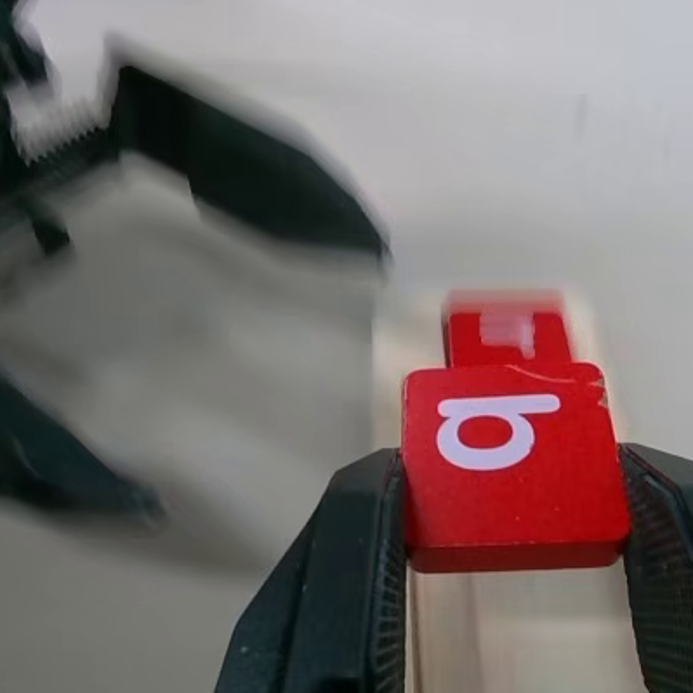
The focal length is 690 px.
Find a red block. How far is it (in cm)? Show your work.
Location: (508, 443)
Edges: (406, 471), (619, 462)
Apparent size = √((619 - 406)² + (471 - 462)²) = 213 px
True size ≈ 2.9 cm
Depth = focal length × true size / apparent size = 690 × 2.9 / 213 = 9.4 cm
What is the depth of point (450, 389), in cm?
10.3
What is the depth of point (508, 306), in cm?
18.0
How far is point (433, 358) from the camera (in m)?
0.174
